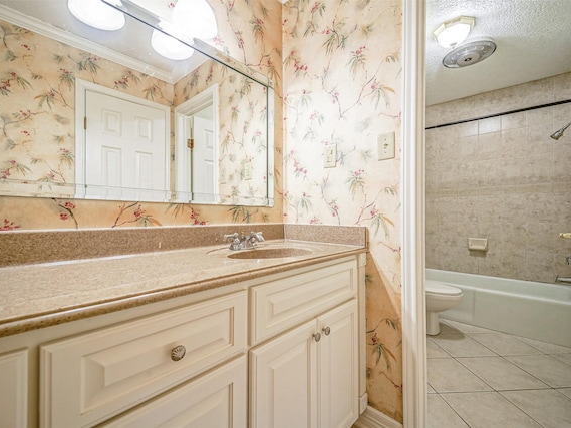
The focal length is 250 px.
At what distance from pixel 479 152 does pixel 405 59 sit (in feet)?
7.41

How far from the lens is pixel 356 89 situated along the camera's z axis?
1.24m

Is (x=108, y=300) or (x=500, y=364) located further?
(x=500, y=364)

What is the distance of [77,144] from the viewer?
0.83 meters

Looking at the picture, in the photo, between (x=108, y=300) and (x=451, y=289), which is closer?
(x=108, y=300)

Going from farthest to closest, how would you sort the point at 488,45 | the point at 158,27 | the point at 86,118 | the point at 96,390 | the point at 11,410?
the point at 488,45 → the point at 158,27 → the point at 86,118 → the point at 96,390 → the point at 11,410

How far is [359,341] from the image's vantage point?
44.6 inches

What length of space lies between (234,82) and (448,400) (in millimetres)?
2039

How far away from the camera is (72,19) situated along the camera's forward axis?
32.5 inches

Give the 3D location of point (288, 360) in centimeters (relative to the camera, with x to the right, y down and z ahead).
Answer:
(1, 45, 78)

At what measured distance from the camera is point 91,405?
0.42 meters

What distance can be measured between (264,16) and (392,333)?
179 centimetres

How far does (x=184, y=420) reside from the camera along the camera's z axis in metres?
0.54

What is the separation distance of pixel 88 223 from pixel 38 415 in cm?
63

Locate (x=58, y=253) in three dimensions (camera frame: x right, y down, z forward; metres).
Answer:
(-0.69, 0.12, 0.77)

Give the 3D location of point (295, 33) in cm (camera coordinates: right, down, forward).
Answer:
(6, -107, 151)

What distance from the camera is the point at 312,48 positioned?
1422 mm

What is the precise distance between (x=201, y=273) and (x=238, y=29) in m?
1.32

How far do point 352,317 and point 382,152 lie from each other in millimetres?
734

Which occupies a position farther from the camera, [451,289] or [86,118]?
[451,289]

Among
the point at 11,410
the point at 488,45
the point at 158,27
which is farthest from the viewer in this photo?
the point at 488,45

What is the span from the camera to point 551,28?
171 cm

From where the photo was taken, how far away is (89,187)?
0.85m
